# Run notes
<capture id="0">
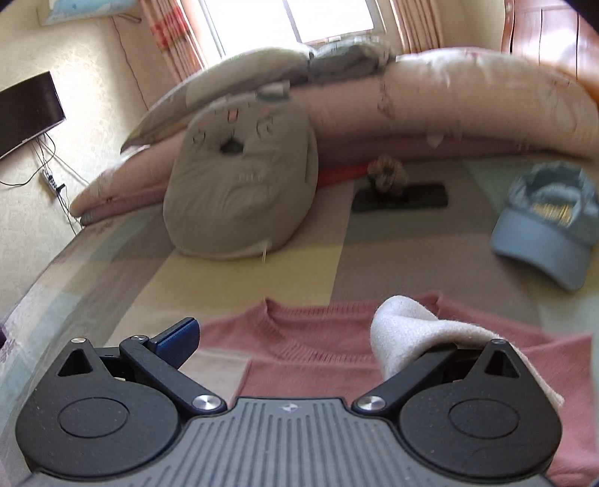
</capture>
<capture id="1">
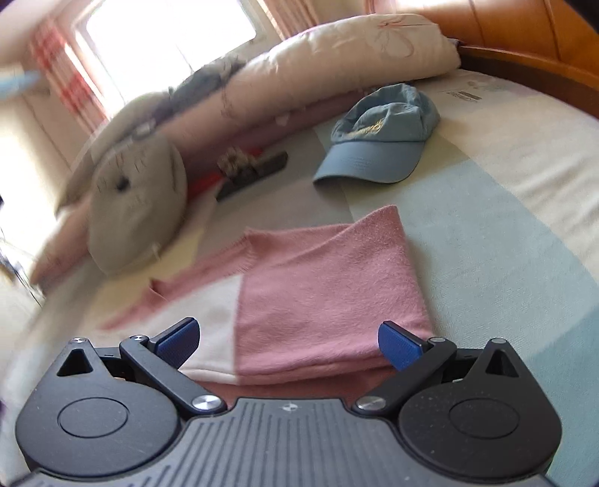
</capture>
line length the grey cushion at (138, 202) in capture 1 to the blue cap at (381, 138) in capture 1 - 18.1 in
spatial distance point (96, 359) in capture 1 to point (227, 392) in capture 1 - 6.2 in
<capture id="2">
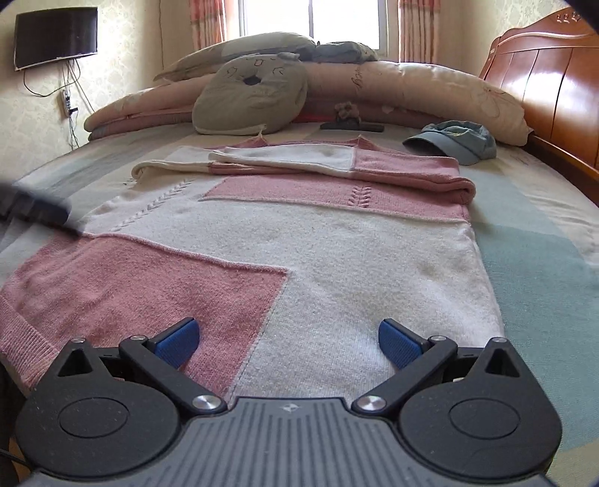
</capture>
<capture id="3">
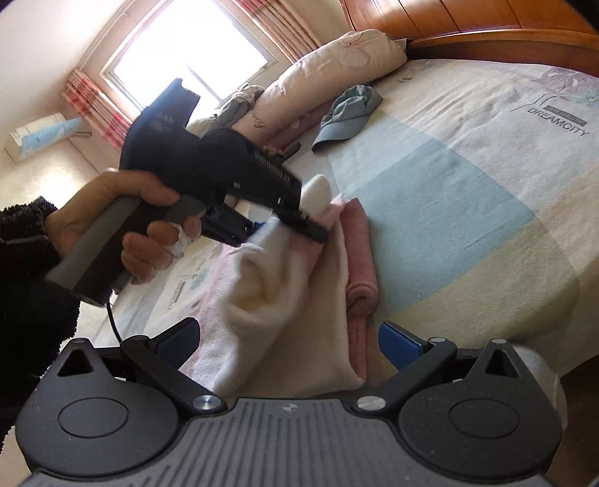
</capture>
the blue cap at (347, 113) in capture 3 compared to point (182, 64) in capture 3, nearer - the blue cap at (347, 113) in capture 3
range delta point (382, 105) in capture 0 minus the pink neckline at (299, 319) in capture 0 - 5.5 in
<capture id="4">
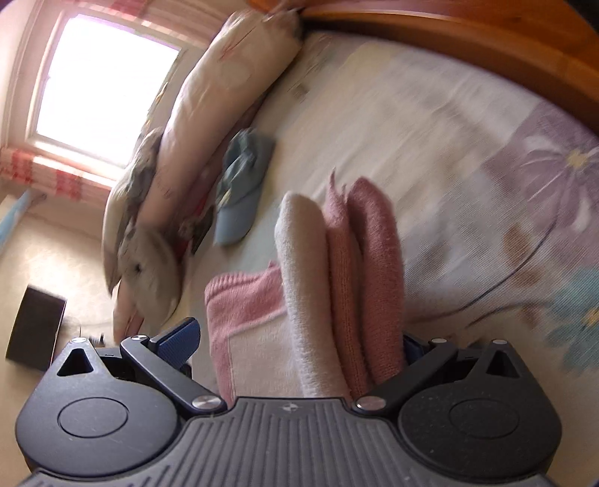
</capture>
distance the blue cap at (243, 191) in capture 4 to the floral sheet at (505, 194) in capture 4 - 17.8 in
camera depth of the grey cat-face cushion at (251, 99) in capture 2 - 23.9 in
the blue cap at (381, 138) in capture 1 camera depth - 13.0 in
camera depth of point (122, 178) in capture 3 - 6.1 in
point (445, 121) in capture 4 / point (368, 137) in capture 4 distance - 4.2 in
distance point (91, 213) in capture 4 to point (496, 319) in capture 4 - 128.8 in
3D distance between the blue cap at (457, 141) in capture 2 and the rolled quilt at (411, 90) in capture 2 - 12.3 in
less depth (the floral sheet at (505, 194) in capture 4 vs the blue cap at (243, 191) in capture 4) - the floral sheet
